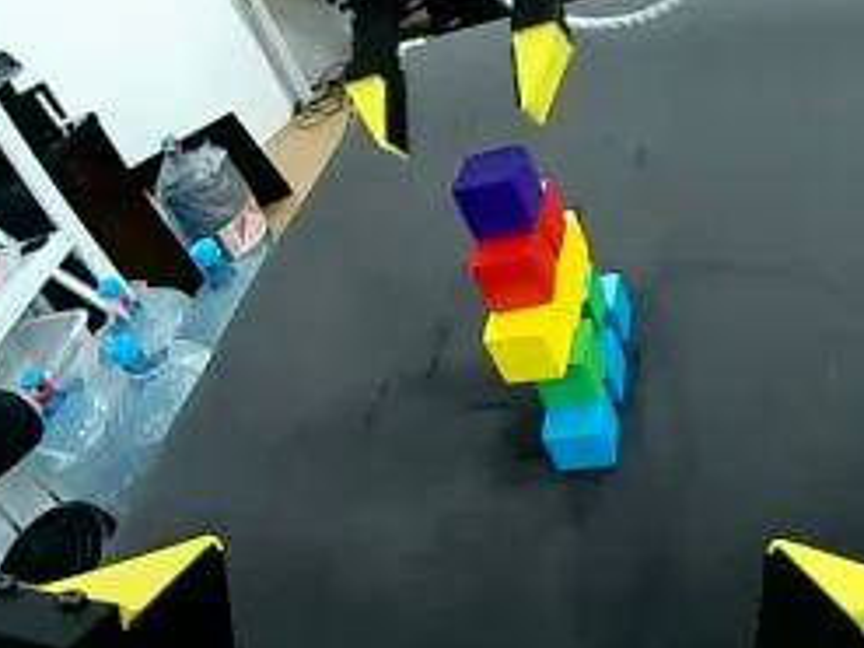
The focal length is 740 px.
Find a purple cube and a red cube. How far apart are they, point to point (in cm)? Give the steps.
Purple cube: pixel (498, 187), depth ≈ 31.3 cm
Red cube: pixel (512, 267), depth ≈ 32.6 cm
Gap in the image plane ≈ 3.5 cm
Depth gap = 32.6 − 31.3 = 1.3 cm
Straight-line distance = √(gap in the image plane² + depth gap²) = √(3.5² + 1.3²) = 3.7 cm
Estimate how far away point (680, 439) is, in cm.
35.9
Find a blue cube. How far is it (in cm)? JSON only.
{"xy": [575, 432], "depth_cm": 35.2}
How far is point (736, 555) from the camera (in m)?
0.299
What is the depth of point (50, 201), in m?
1.500
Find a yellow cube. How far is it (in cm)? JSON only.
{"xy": [529, 338], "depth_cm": 32.8}
